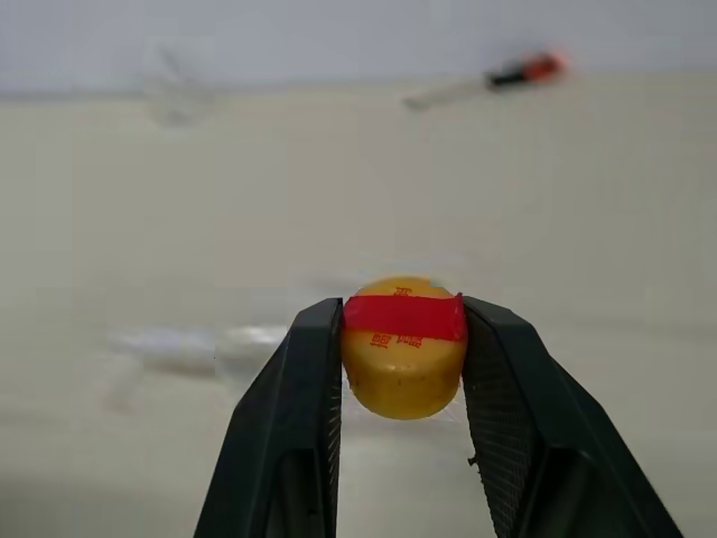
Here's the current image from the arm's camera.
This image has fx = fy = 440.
3D distance between pixel column 531, row 485 and the yellow cap at column 403, row 360 - 3 centimetres
camera range to the yellow cap at column 403, row 360 - 8 centimetres
pixel column 264, row 392 / pixel column 497, row 487 distance - 4 centimetres
straight-line distance pixel column 454, row 380 to pixel column 254, row 435 - 4 centimetres
sensor-to-pixel column 497, row 487 distance - 7 centimetres
further back: pixel column 454, row 380 or pixel column 531, row 485 - pixel column 454, row 380
Euclidean pixel column 378, row 334–pixel column 580, row 390 - 4 centimetres
